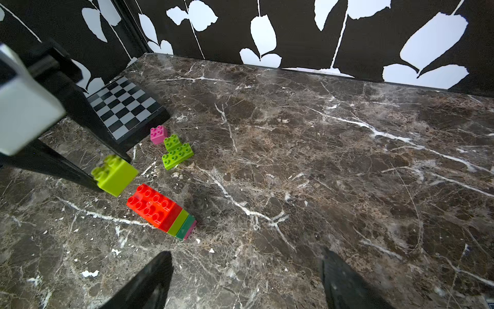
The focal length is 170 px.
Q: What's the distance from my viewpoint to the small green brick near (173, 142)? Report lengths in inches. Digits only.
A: 14.7
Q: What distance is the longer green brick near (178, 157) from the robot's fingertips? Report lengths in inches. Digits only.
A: 12.3
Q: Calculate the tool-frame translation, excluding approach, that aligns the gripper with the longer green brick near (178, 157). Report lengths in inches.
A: left by 5.7, down by 2.9
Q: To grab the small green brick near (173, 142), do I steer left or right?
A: left
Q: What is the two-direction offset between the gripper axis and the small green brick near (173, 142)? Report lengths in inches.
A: left by 6.2, down by 1.9
